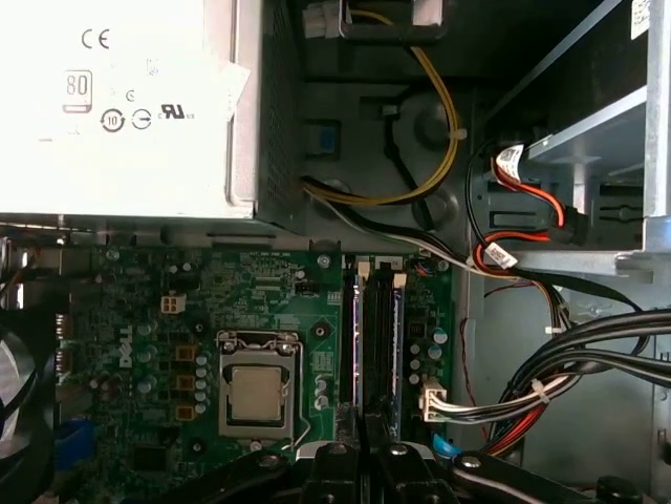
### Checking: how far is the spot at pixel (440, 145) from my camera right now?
roughly 26.3 cm

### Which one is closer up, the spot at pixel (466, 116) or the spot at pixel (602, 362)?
the spot at pixel (602, 362)

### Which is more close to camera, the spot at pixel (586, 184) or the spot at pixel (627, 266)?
the spot at pixel (627, 266)

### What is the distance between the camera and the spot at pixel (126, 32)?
roughly 11.4 cm

